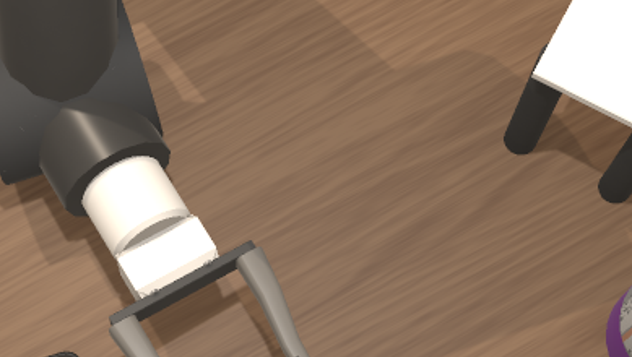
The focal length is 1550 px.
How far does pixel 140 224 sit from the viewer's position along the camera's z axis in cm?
86.2

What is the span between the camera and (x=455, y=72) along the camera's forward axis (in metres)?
0.993

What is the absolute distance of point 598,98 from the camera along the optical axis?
2.761ft

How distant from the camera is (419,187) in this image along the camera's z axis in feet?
3.182

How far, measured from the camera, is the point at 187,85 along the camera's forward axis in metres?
0.987

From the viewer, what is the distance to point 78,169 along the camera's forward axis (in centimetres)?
87.1

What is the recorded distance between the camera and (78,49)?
85.3cm

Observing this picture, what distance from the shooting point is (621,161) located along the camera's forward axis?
2.984ft

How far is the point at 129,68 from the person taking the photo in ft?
2.904
